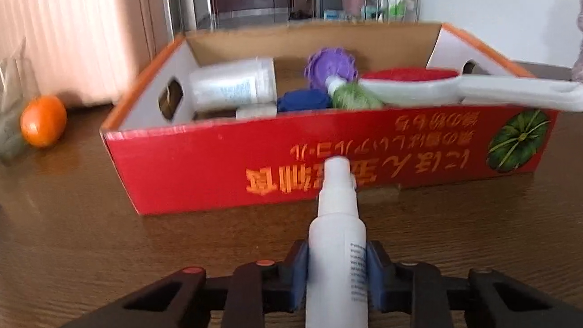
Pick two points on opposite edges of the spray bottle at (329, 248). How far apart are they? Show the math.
Actual size ≈ 2.3 cm
Opposite edges: (309, 249), (366, 248)
Apparent size = √((366 − 309)² + (249 − 248)²) = 57 px
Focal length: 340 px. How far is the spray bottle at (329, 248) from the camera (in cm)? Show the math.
Distance from the camera = focal length × actual size ÷ apparent size = 340 × 2.3 ÷ 57 = 13.7 cm
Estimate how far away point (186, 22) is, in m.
3.30
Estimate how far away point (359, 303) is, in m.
0.12
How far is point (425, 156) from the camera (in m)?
0.22
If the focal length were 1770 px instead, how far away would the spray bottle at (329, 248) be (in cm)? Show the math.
Distance from the camera = focal length × actual size ÷ apparent size = 1770 × 2.3 ÷ 57 = 71.4 cm
